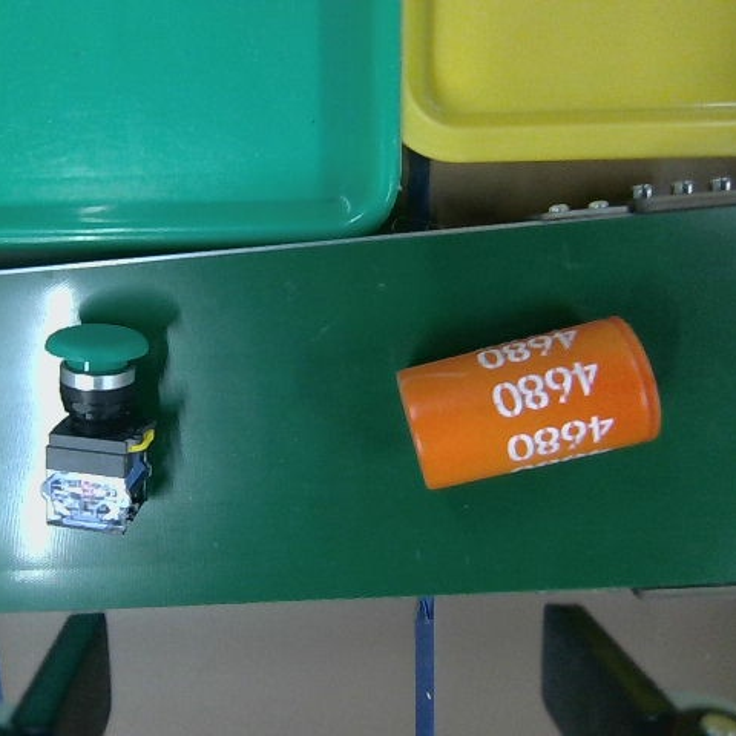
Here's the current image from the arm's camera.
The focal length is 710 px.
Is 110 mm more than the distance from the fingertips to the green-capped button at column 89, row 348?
no
